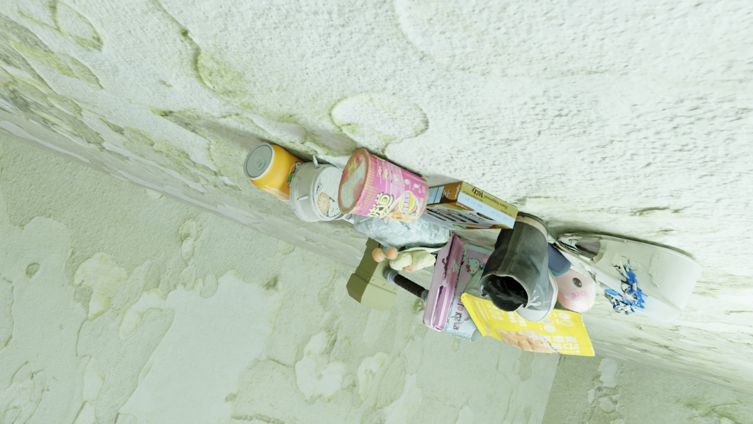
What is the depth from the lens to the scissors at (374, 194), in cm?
88.0
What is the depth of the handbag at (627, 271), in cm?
80.7
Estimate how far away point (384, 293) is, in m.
1.24
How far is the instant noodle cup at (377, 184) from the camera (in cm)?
78.4
